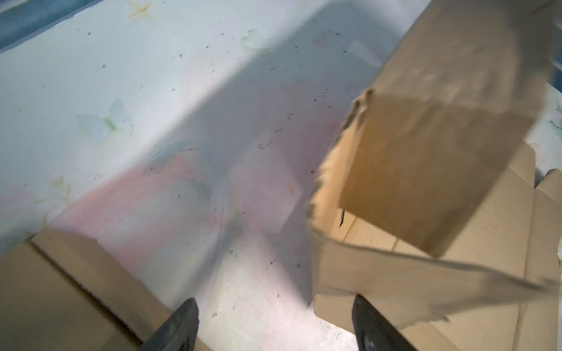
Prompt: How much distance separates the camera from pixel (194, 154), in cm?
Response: approx. 20.2cm

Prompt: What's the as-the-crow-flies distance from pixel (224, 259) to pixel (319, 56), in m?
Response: approx. 0.283m

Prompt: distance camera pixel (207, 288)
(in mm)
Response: approx. 169mm

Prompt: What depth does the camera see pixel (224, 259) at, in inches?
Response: approx. 7.0in

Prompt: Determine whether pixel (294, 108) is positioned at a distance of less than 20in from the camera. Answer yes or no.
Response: yes

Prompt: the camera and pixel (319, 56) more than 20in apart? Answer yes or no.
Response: no

